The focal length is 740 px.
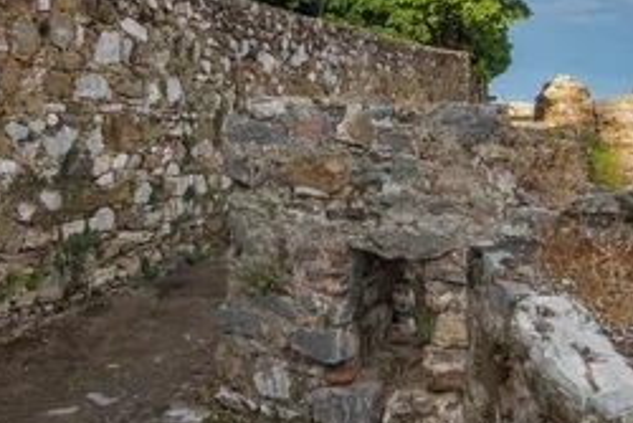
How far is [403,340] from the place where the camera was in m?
3.89

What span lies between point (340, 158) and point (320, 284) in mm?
566

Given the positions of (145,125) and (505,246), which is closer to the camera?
(505,246)

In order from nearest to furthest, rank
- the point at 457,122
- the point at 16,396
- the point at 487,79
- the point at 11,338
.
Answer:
1. the point at 457,122
2. the point at 16,396
3. the point at 11,338
4. the point at 487,79

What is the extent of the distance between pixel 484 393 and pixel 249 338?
176 cm

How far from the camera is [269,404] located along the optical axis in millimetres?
3536

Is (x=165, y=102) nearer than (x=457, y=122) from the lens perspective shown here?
No

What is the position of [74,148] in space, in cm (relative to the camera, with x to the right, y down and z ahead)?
(-158, -43, 504)

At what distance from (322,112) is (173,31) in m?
3.01

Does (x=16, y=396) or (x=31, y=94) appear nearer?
(x=16, y=396)

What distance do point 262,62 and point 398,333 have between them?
405cm

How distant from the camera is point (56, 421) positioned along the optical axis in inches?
145

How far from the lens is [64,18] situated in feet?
16.0

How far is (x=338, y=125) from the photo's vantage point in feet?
10.8

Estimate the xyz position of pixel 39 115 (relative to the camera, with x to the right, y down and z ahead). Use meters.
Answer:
(-1.71, -0.61, 4.76)

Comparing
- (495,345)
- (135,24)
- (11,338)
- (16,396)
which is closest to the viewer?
(495,345)

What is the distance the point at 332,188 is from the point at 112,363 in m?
1.86

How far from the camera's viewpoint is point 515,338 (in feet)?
5.43

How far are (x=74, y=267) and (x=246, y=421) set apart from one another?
6.75ft

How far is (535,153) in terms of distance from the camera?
10.3ft

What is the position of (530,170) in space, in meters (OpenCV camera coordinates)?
(0.91, -0.17, 3.08)

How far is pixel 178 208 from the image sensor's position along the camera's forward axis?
6170 millimetres

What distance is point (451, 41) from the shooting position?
59.2 ft
